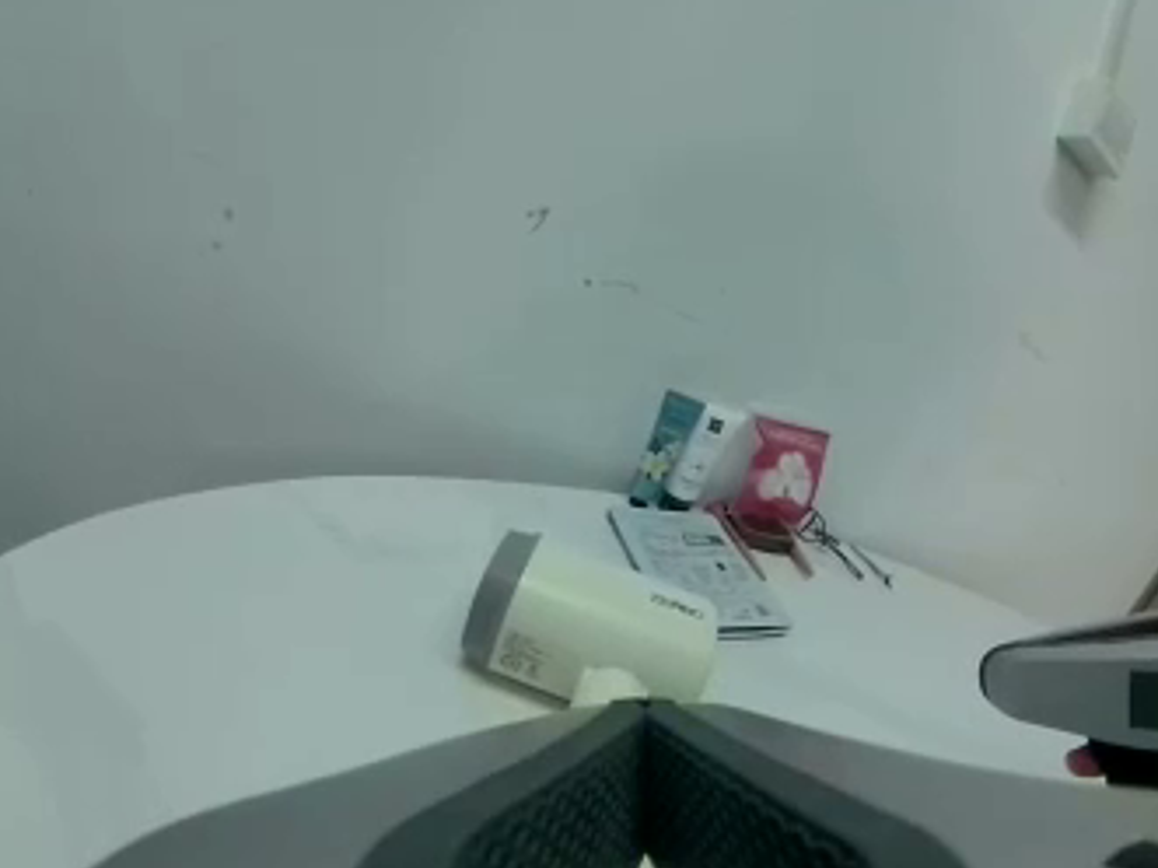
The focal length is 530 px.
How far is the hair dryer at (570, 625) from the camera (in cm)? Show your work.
True span ~ 11.0 cm
Opposite edges: (476, 590), (705, 676)
Span in the image = sqrt((705 - 476)**2 + (676 - 590)**2) = 245 px
Distance from the camera = focal length * true span / span in the image = 530 * 11.0 / 245 = 23.8 cm
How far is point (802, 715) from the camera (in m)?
0.307
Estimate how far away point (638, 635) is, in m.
0.228
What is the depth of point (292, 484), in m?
0.313
